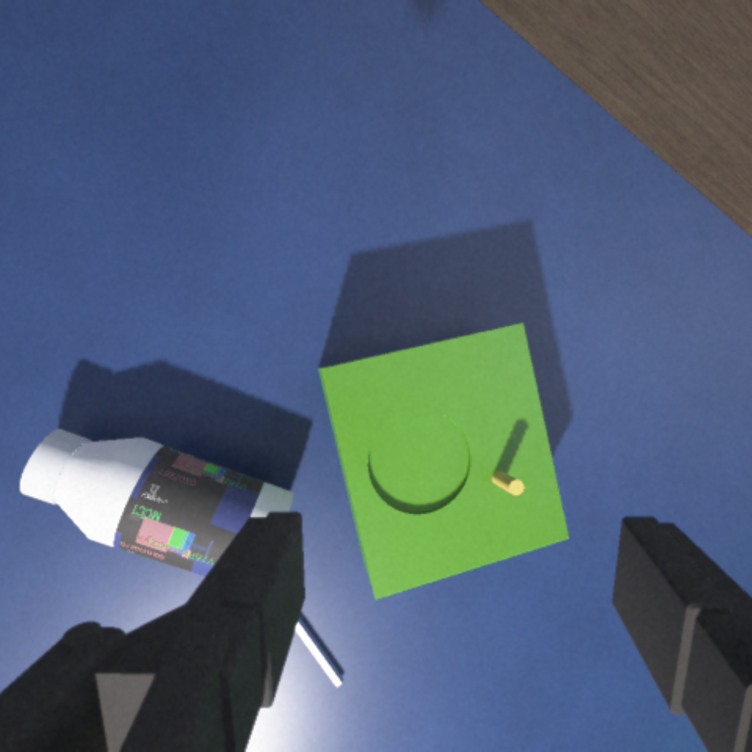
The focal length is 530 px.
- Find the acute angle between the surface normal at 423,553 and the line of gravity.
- 0°
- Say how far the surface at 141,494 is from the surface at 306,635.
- 116 mm
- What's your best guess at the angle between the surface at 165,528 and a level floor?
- 7°
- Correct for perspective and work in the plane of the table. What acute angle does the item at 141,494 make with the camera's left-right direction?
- 23°
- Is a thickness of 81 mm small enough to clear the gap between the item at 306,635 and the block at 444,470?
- nope
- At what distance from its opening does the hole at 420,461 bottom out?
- 4 mm
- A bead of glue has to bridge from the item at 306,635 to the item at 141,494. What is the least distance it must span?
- 25 mm
